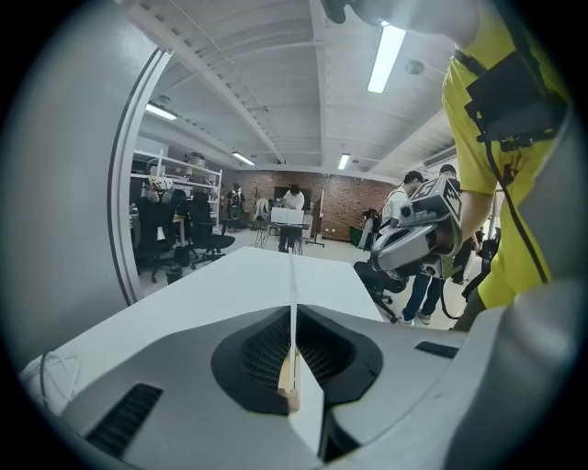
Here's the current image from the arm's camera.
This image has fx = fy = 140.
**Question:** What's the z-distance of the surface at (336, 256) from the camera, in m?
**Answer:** The depth is 3.326 metres.

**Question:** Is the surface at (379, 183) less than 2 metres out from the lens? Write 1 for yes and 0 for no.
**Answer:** 0

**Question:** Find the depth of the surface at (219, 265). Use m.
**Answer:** It's 0.511 metres away.

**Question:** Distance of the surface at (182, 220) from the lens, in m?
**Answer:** That's 1.796 metres.

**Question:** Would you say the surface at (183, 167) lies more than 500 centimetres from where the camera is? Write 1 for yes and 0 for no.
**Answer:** 0

